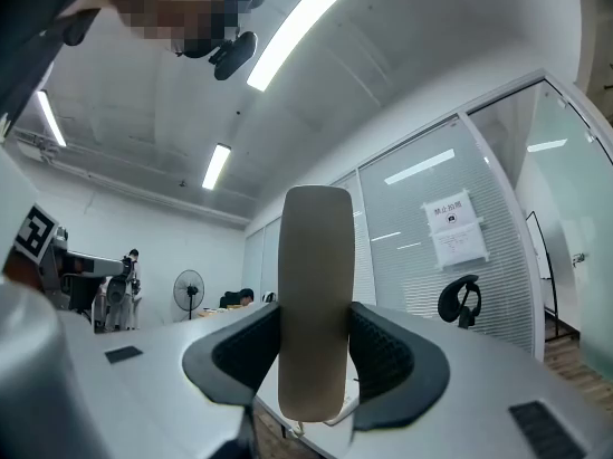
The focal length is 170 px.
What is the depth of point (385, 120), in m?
1.52
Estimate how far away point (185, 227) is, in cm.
315.9
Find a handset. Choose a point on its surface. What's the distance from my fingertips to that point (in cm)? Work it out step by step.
Where the fingertips would meet: pixel (305, 302), depth ≈ 10.7 cm
Handset: pixel (316, 299), depth ≈ 9.1 cm
Forward = object depth - fingertip depth = 9.1 - 10.7 = -1.6 cm
Right of the fingertips ≈ 0.7 cm
Down from the fingertips ≈ -0.9 cm
Total distance = sqrt(forward^2 + right^2 + down^2) = sqrt((-1.6)^2 + 0.7^2 + (-0.9)^2) = 2.0 cm
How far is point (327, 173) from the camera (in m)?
2.05
